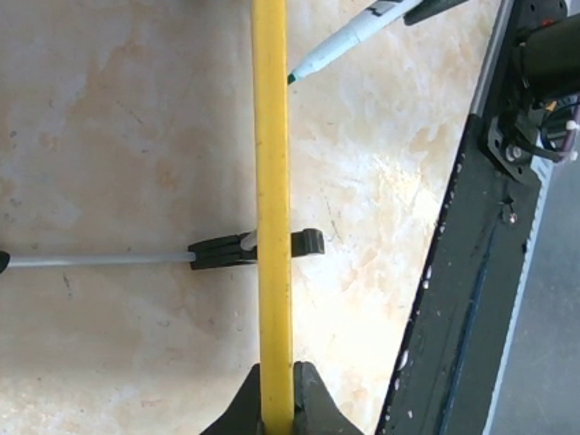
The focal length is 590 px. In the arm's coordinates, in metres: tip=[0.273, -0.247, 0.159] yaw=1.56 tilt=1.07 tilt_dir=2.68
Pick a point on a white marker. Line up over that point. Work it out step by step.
White marker: at (356, 28)
Where the gripper would land: (79, 353)
Offset right in the image ≈ 0.071 m
Offset up in the image ≈ 0.130 m
Image right, in the arm's axes = (cos(yaw), sin(yaw)) = (cos(1.56), sin(1.56)) = (0.011, 1.000)
Image up, in the arm's axes = (-sin(yaw), cos(yaw)) = (-1.000, 0.011)
Move = offset right × image right + offset up × image up = 0.071 × (0.011, 1.000) + 0.130 × (-1.000, 0.011) = (-0.129, 0.072) m
Goal = tip + move = (0.273, -0.247) + (-0.129, 0.072) = (0.144, -0.175) m
Distance to move = √((-0.129)² + 0.072²) = 0.148 m
Already lined up (within 0.02 m)? 0.148 ≥ 0.02, so no
